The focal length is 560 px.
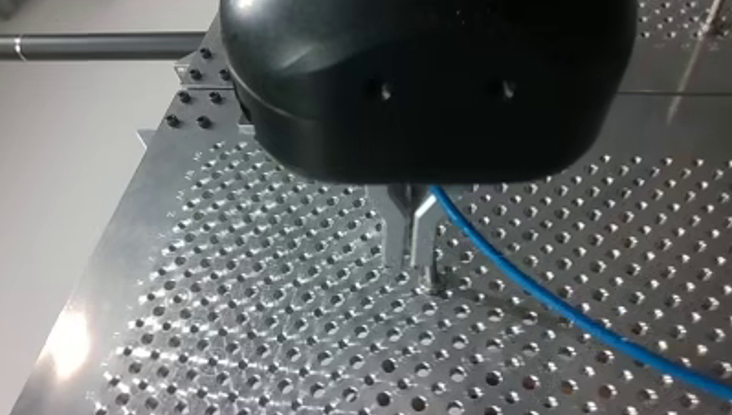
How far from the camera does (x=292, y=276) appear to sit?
37.7 centimetres

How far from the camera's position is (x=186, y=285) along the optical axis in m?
0.385

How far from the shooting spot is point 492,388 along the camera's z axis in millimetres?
312

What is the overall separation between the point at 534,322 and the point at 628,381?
0.191 feet

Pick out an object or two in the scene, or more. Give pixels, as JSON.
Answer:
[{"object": "blue cable", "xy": [556, 302]}]

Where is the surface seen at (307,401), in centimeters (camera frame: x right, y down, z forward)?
(-3.4, 11.4, 32.3)

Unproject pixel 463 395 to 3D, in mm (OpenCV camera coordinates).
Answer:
(55, 106, 312)

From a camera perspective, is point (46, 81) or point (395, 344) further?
point (46, 81)

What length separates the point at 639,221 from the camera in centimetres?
36.4

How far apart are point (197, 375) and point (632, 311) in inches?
10.53

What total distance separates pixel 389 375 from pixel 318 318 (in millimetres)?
61

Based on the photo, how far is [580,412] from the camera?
29.8 centimetres

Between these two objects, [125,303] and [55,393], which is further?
[125,303]

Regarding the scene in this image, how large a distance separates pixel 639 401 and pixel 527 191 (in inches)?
6.09

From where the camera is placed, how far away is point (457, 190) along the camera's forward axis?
39.8cm

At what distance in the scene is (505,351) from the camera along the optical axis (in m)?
0.324

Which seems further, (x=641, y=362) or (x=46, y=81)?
(x=46, y=81)

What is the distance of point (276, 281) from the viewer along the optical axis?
1.236 ft
